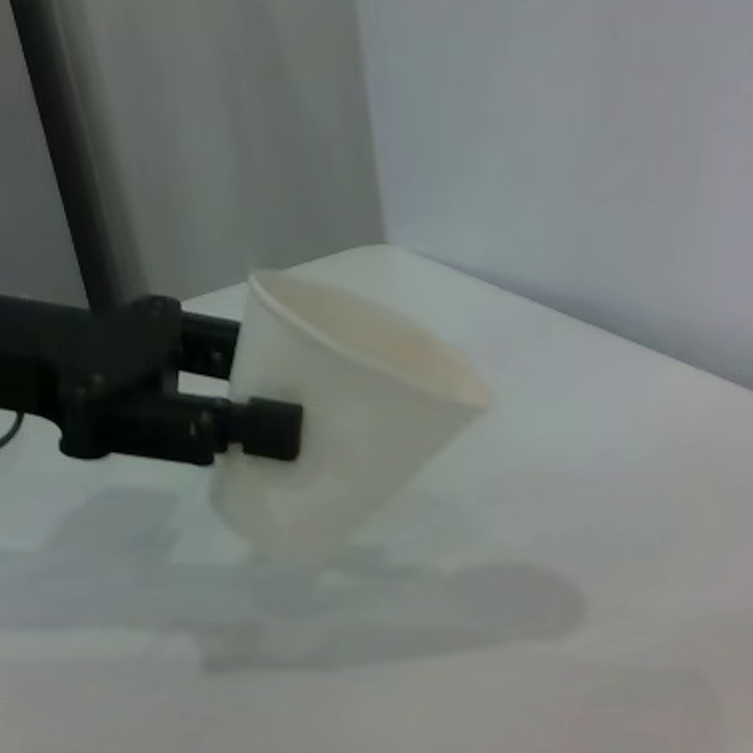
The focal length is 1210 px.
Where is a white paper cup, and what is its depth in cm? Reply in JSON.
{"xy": [385, 393], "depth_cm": 39.0}
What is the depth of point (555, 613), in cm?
46.8
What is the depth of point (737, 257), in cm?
57.9
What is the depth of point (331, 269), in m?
0.863
